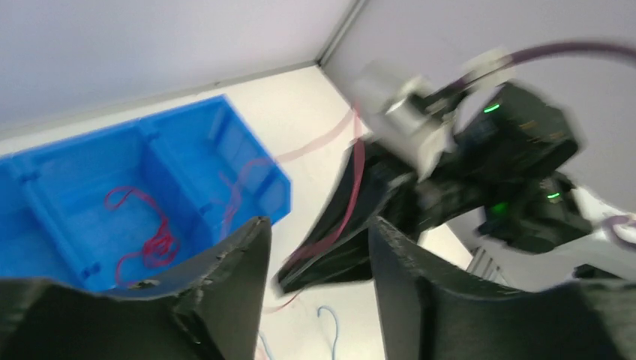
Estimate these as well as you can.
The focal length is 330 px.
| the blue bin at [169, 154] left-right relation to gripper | left |
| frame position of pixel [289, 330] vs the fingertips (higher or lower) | lower |
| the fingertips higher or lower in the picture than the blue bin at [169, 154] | lower |
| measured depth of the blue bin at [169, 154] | 480 millimeters |
